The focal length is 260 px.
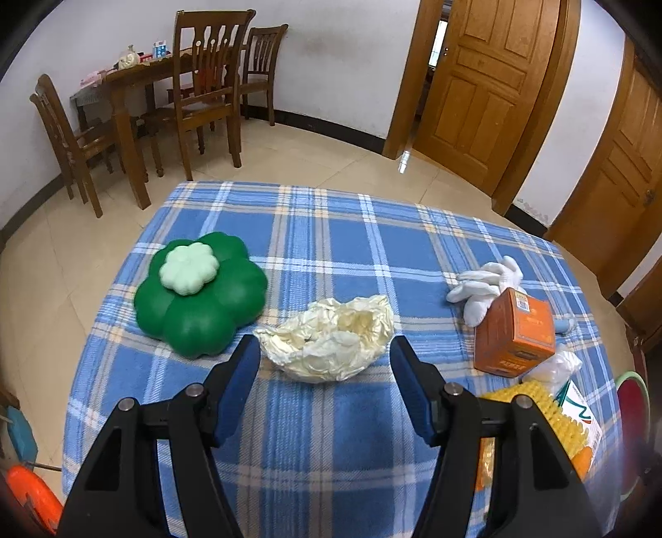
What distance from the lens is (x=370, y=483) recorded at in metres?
0.10

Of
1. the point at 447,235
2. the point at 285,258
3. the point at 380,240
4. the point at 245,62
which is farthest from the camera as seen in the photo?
the point at 245,62

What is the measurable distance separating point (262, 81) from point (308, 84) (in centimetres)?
36.0

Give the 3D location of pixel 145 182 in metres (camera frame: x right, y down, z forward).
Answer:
(-1.110, -0.553, 1.186)

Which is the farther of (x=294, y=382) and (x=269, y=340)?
(x=294, y=382)

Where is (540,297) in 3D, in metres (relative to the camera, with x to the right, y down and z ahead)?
(0.239, 0.027, 0.212)

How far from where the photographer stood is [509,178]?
1307 millimetres

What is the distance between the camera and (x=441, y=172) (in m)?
1.68

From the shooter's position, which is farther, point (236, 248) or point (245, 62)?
point (245, 62)

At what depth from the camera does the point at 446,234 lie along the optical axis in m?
0.25

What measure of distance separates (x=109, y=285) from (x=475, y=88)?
2.40 metres

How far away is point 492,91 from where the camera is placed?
114.0cm

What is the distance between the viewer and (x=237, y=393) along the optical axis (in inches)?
3.30

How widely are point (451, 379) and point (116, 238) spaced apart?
1.33m

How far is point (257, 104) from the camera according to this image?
1829 millimetres

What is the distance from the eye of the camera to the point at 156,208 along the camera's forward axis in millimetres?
1051

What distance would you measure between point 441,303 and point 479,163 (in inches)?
74.45
